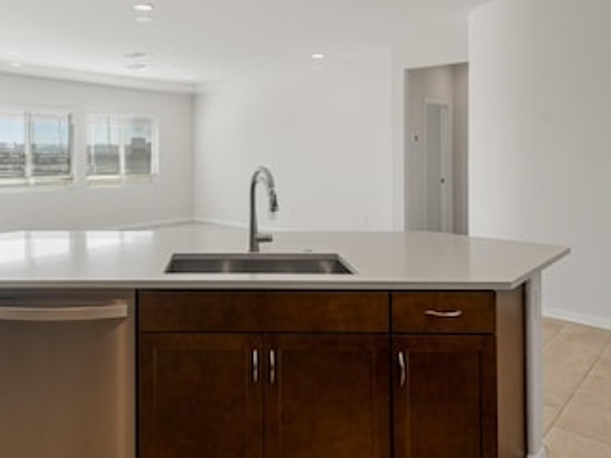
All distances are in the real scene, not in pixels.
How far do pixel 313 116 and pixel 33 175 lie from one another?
4339mm

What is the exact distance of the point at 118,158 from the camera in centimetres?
840

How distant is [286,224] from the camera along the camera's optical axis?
830 cm

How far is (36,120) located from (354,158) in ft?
15.5

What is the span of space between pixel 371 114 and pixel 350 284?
554 cm

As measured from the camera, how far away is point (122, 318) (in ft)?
5.90

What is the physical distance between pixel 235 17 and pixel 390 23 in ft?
5.33

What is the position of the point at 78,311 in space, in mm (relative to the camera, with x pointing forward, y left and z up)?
(1725, 793, -286)

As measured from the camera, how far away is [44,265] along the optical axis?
1.89 metres

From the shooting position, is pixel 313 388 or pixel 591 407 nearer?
pixel 313 388

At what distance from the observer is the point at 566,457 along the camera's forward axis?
105 inches

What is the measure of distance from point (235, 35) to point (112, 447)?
460 cm

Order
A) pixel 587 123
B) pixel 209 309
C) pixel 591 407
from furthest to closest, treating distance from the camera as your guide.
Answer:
1. pixel 587 123
2. pixel 591 407
3. pixel 209 309

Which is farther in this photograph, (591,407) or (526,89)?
(526,89)

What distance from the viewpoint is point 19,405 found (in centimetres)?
178

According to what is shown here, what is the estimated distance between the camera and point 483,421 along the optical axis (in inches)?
80.6

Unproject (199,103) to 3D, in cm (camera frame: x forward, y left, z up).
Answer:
(941, 203, 239)

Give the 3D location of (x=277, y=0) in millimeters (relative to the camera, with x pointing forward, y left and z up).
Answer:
(4265, 253, 1953)

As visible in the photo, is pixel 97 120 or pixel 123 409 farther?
pixel 97 120

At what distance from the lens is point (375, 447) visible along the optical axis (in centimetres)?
200

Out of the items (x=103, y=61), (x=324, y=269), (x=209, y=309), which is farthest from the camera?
(x=103, y=61)

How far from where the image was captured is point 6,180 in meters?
6.82

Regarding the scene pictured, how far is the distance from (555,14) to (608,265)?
1.98m
